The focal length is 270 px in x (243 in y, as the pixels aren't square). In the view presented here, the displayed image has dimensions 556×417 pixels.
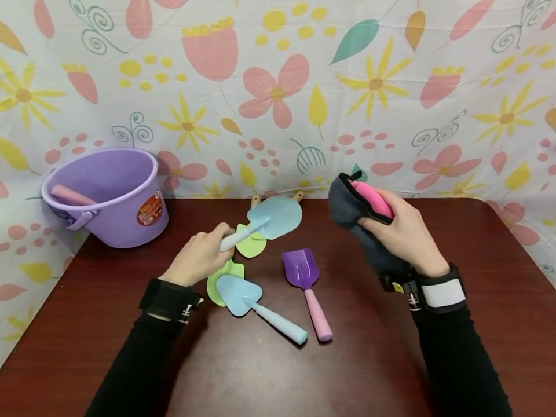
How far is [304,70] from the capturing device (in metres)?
0.478

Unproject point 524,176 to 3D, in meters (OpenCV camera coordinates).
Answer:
(0.557, -0.081, 0.619)

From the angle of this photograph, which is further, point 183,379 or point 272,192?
point 272,192

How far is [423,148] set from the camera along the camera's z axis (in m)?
0.585

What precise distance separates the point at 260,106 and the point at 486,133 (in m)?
0.468

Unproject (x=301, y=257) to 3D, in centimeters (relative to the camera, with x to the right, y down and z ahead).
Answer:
(4.8, 11.4, 57.3)

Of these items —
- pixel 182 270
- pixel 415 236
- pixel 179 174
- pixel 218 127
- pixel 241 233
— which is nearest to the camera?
pixel 415 236

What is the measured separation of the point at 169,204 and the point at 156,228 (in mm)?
130

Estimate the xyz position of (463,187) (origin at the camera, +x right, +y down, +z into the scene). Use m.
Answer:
(0.478, -0.061, 0.706)

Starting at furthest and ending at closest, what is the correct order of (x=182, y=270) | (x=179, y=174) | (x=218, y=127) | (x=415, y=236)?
(x=179, y=174)
(x=218, y=127)
(x=182, y=270)
(x=415, y=236)

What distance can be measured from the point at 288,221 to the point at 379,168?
30.9cm

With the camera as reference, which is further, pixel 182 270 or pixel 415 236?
pixel 182 270

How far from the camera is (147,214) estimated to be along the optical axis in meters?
0.574

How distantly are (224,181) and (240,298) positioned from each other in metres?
0.320

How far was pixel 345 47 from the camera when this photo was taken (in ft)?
1.423

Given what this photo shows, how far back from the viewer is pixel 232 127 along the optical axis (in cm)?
55.7

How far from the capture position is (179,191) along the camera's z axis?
724 mm

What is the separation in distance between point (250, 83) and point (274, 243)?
0.370 metres

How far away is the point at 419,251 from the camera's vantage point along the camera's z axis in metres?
0.364

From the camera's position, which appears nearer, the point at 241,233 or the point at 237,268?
the point at 241,233

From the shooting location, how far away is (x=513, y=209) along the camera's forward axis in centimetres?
65.5

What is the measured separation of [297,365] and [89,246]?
53.6 centimetres

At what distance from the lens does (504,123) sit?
546 millimetres
